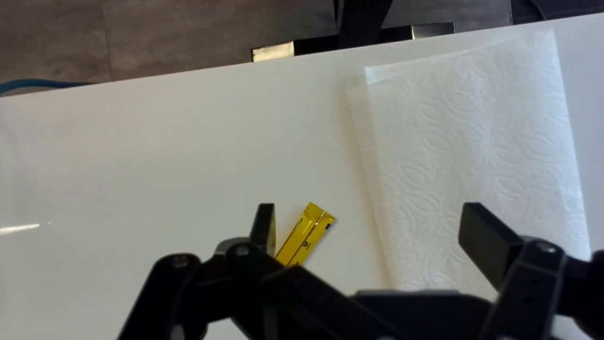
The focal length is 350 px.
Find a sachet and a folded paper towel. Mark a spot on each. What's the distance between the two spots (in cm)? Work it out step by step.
Sachet: at (307, 232), depth ≈ 32.7 cm
Folded paper towel: at (472, 156), depth ≈ 30.3 cm
Gap in the image plane ≈ 16.0 cm
Depth gap = 32.7 - 30.3 = 2.4 cm
Distance = √(gap in the image plane² + depth gap²) = √(16.0² + 2.4²) = 16.2 cm
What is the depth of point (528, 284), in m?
0.09
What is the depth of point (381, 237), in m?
0.33
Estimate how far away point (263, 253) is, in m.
0.12
